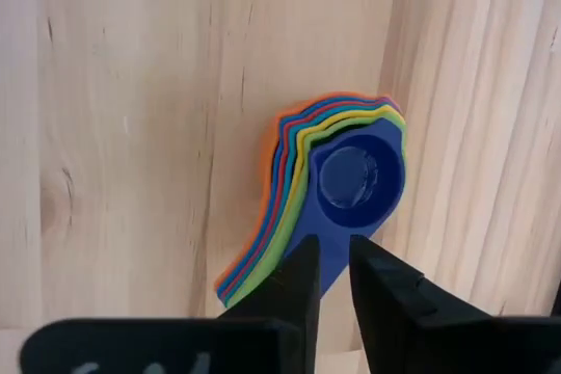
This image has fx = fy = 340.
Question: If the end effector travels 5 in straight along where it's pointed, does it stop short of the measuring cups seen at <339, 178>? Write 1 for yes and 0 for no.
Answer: 0

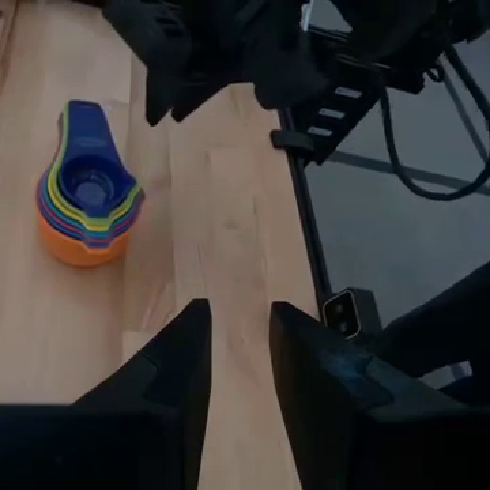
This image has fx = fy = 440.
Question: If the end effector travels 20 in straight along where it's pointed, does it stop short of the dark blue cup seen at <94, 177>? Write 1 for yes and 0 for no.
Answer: 0

